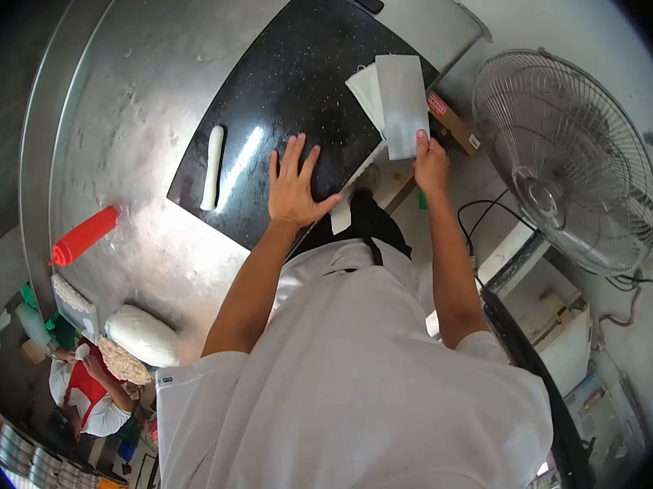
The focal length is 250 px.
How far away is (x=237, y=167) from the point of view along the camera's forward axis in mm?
454

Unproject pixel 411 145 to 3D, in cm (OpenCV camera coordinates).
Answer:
(16.4, -18.9, 43.3)

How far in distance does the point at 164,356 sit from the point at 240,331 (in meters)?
0.584

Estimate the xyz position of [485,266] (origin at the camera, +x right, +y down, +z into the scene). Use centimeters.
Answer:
(45.7, 6.1, 61.1)

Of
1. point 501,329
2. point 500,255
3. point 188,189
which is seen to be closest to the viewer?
point 188,189

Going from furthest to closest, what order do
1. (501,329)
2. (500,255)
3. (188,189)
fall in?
(500,255), (501,329), (188,189)

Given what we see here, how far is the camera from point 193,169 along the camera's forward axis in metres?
0.443

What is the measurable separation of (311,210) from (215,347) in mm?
295

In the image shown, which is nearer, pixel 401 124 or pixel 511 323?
pixel 401 124

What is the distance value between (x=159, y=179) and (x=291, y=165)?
320 millimetres

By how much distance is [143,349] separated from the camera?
22.60 inches

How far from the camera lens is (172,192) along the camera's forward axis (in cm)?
46.9

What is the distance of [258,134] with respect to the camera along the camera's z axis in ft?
1.376

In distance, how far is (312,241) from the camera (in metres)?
1.223

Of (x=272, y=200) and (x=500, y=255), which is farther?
(x=500, y=255)

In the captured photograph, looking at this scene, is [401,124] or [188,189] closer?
[401,124]

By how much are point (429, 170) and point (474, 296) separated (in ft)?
0.758

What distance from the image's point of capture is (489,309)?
0.600 m

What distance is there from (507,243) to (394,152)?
0.486 m

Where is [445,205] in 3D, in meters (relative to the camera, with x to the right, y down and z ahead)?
(0.209, -0.068, 0.399)

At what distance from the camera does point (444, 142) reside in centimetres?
88.2

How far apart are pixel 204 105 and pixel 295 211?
0.973 ft

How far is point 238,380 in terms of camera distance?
0.647ft
